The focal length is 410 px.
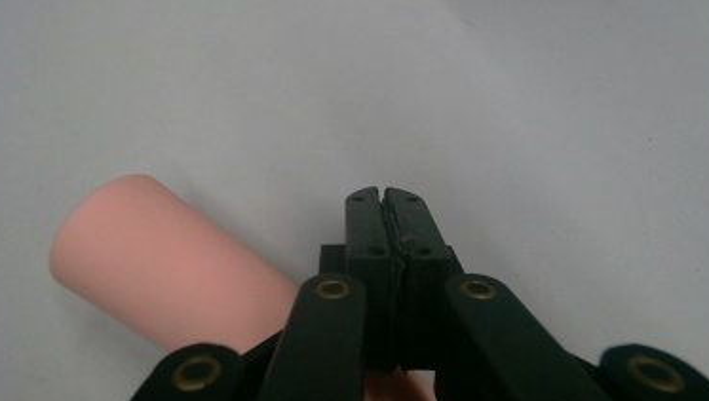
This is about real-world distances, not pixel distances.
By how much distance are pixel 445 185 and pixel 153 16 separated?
11.4cm

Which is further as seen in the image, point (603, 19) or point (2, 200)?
point (603, 19)

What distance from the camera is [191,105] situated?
12.8cm

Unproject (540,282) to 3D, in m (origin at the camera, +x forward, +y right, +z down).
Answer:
(0.118, 0.052, 0.023)

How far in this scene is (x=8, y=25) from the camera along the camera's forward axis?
13.1cm

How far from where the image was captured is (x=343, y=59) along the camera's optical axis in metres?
0.139

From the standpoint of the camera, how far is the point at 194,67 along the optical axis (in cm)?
13.2

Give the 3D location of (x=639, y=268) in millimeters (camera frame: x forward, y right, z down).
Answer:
(121, 83, 20)

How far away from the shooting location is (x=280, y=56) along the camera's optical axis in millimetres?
137

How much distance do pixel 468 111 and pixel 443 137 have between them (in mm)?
14

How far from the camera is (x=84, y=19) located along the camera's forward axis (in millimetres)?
135

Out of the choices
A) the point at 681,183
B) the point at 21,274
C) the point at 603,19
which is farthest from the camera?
the point at 603,19

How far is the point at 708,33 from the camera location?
6.20 inches

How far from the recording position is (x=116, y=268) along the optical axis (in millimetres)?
92

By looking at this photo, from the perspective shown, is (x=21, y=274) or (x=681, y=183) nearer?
(x=21, y=274)

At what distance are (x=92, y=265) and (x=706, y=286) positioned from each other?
0.164 m

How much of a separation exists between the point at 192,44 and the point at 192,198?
0.181ft

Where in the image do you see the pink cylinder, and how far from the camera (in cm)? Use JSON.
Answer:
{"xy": [160, 261], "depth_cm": 9.4}
